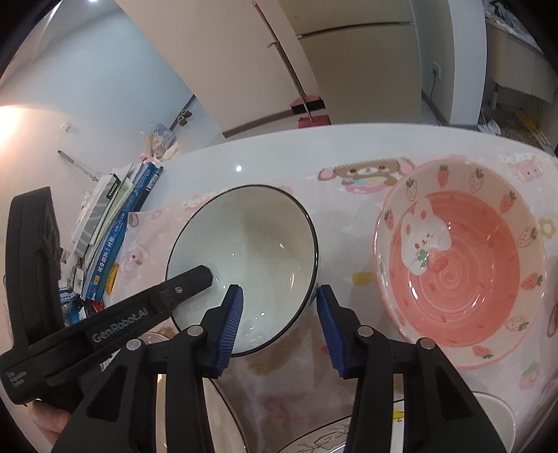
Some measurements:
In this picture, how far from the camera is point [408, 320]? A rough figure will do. 11 centimeters, roughly.
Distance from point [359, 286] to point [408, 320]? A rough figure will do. Approximately 5 centimeters.
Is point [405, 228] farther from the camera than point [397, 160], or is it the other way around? Point [397, 160] lies farther out.
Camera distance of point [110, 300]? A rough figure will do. 26 centimeters.
